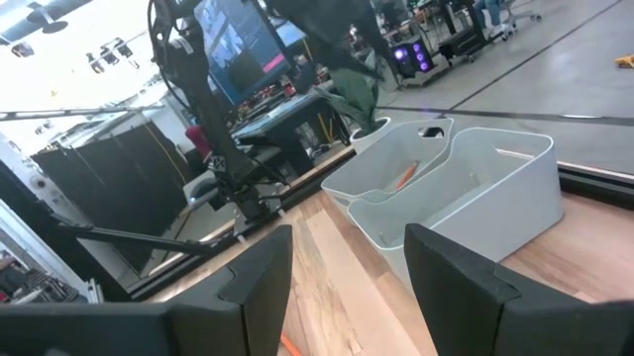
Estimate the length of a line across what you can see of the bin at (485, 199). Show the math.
Actual size ≈ 17.8 cm
Edge pixels: (386, 258), (553, 148)
Apparent size = √((553 - 386)² + (258 - 148)²) = 200 px
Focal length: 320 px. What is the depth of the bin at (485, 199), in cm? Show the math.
Distance from the camera = focal length × actual size / apparent size = 320 × 17.8 / 200 = 28.5 cm
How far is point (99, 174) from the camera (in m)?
3.732
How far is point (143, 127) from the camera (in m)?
4.284
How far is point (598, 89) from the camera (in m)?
2.137
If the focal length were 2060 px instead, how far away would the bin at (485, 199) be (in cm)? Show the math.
Distance from the camera = focal length × actual size / apparent size = 2060 × 17.8 / 200 = 183.3 cm
